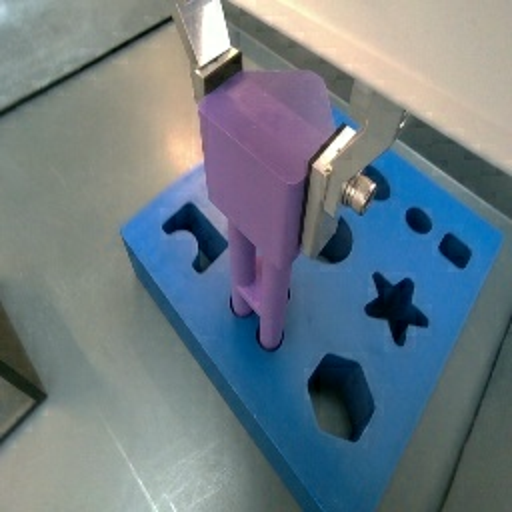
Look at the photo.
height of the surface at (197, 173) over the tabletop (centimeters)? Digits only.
4.8
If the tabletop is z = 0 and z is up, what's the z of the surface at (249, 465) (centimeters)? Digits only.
0.0
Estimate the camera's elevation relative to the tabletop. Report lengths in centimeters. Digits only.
24.5
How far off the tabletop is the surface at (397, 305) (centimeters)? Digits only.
2.8
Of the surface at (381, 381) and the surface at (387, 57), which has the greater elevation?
surface at (387, 57)
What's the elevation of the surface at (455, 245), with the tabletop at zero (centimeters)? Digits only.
4.0
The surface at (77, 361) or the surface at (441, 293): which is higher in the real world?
surface at (441, 293)
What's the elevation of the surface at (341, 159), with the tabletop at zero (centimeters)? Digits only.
17.5
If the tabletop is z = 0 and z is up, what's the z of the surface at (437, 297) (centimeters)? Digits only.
4.7
